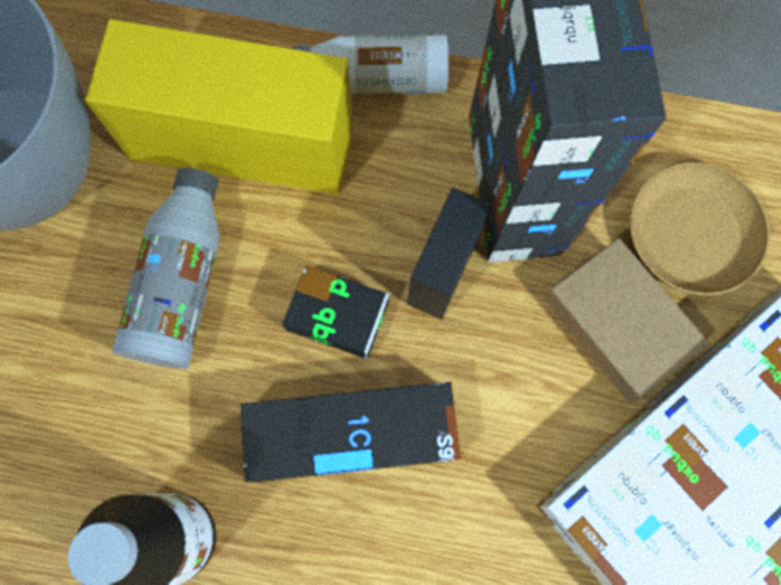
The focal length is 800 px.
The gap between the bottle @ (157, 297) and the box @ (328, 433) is 47 mm.
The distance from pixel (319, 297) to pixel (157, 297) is 107 mm.
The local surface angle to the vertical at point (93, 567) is 90 degrees.
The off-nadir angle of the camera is 14 degrees.
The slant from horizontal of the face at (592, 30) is 0 degrees.
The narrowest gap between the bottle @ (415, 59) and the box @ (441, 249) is 100 mm.
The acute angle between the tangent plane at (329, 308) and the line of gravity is 90 degrees.
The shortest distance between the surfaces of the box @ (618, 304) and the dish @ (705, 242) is 6 mm.
